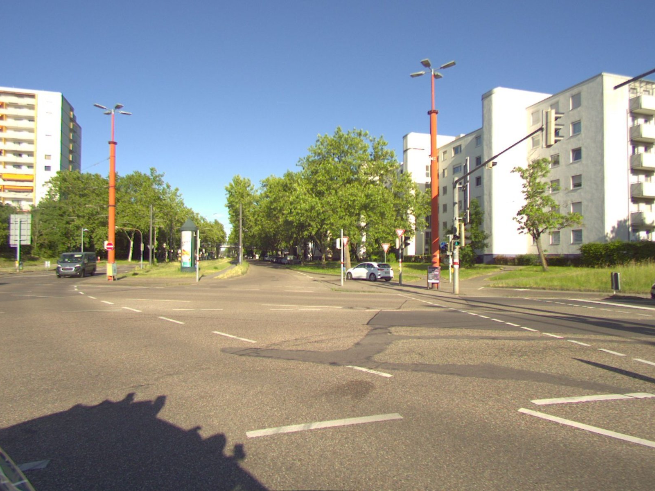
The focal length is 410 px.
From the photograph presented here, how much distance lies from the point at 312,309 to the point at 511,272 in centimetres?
3083

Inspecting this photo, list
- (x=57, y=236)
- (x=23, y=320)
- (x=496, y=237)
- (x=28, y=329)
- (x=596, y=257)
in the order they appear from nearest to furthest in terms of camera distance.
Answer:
(x=28, y=329)
(x=23, y=320)
(x=596, y=257)
(x=496, y=237)
(x=57, y=236)

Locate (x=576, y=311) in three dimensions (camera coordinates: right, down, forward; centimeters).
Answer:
(799, 207, 1352)

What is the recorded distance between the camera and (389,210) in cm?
4335

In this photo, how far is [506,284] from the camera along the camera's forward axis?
28.0 meters

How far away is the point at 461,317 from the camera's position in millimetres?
11506

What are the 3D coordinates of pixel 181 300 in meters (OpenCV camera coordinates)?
(-6.54, 2.36, 17.94)

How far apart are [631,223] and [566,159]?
868cm

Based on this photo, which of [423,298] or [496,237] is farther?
[496,237]

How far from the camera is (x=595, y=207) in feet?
135

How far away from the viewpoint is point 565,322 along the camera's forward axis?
10.5 metres

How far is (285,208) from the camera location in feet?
159

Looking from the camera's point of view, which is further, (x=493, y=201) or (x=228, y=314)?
(x=493, y=201)

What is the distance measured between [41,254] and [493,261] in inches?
2912

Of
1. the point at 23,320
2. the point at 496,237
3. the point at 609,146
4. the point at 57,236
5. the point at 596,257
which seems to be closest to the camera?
the point at 23,320

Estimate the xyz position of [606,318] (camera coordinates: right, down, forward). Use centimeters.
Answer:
(773, 196, 1170)

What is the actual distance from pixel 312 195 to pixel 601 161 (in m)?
32.0

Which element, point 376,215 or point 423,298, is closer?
point 423,298

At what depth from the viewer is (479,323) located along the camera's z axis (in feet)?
33.5

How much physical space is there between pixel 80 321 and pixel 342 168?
39526 millimetres

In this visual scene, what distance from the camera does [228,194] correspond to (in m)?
57.2

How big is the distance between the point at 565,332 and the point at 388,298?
11.0 m

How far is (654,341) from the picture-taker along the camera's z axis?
7762mm
